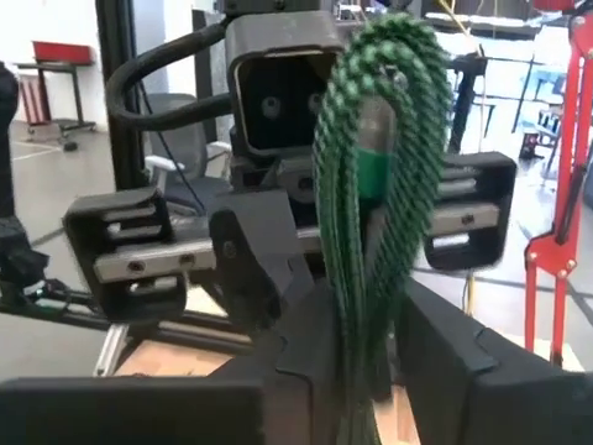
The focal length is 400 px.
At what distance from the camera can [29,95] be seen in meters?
5.520

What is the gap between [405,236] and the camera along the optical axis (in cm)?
8.5

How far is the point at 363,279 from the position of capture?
9.1 cm

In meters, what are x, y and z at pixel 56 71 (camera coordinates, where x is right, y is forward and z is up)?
(-3.117, 5.503, 1.976)

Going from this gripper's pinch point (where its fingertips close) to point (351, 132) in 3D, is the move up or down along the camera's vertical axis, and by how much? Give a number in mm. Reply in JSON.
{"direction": "up", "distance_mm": 37}

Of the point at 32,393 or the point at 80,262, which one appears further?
the point at 80,262

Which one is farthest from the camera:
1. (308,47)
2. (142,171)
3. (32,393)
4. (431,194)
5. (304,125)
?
(142,171)

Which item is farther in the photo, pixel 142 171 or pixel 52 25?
pixel 52 25

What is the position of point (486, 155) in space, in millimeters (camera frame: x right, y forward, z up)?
(84, 170, 30)

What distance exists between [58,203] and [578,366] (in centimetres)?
381.0

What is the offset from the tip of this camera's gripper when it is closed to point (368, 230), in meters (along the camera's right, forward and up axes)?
(-0.004, -0.017, 0.017)

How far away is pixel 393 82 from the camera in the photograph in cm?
7.6

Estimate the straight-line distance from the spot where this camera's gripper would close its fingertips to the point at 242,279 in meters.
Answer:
0.058

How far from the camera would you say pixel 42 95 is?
5.564 m

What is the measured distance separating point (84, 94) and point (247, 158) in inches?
254.65

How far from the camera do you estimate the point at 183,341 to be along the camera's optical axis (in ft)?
2.262

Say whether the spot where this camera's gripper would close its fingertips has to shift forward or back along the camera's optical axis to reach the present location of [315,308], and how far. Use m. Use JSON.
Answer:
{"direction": "back", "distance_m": 0.025}

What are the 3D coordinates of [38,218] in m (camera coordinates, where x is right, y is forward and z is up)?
(-1.951, 3.221, 0.032)

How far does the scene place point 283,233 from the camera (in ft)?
0.468

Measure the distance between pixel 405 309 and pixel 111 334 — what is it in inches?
25.28

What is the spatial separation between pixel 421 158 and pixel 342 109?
0.061 feet

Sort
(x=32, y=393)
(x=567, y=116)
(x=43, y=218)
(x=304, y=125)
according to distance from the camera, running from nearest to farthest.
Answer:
(x=32, y=393) < (x=304, y=125) < (x=567, y=116) < (x=43, y=218)

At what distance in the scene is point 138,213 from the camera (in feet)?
0.564

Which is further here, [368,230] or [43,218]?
[43,218]

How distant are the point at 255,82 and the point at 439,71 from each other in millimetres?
101

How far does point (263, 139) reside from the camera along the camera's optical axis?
17.6 cm

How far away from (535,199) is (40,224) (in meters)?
4.684
